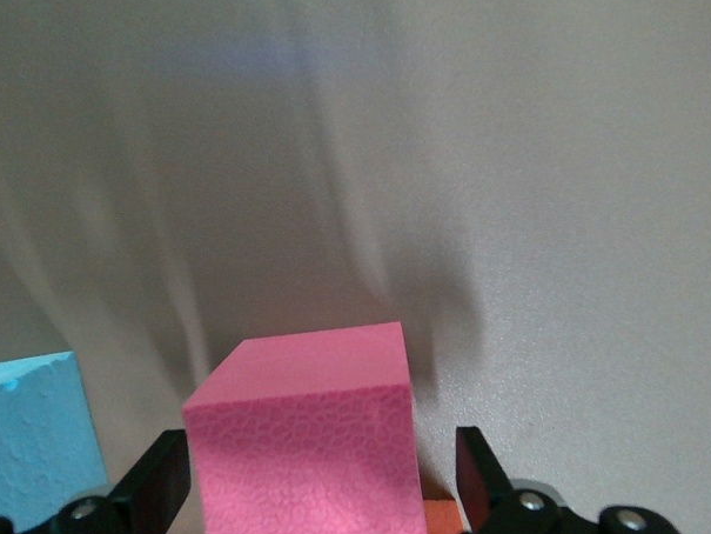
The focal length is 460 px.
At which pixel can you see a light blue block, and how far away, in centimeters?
(26, 431), 15.2 centimeters

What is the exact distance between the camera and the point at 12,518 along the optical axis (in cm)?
14.2

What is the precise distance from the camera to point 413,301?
17.2 centimetres

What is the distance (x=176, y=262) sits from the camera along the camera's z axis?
17.3 centimetres

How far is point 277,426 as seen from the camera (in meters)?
0.12

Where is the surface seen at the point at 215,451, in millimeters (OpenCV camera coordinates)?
(-37, 49, 120)

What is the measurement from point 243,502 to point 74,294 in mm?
111

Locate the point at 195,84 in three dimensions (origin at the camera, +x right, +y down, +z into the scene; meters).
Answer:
(-0.058, -0.066, 0.163)

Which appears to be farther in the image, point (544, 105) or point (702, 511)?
point (702, 511)

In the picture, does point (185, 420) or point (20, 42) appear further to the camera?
point (20, 42)

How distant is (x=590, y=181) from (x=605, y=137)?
0.02 meters

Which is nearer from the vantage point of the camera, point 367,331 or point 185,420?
point 185,420

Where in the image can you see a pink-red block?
[308, 445]

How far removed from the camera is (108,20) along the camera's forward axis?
0.16 meters

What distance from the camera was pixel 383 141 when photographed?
0.537 feet

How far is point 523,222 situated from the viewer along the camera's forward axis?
16.6 centimetres

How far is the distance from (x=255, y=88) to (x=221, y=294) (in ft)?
0.25

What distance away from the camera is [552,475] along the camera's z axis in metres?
0.18

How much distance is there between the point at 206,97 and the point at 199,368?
10.3 cm
